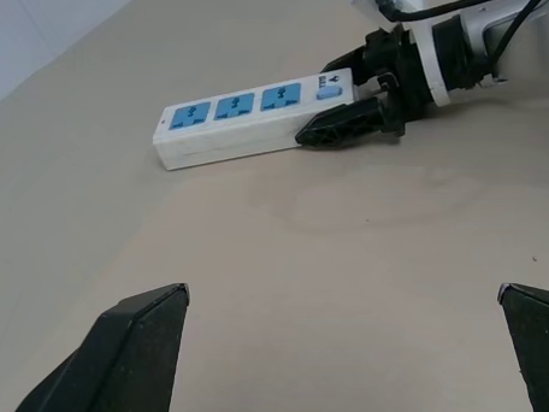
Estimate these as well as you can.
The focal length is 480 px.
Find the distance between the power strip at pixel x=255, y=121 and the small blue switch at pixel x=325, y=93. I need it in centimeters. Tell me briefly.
Around 6.1 centimetres, point to point.
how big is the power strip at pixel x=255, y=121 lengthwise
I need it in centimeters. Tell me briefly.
around 17.1 centimetres
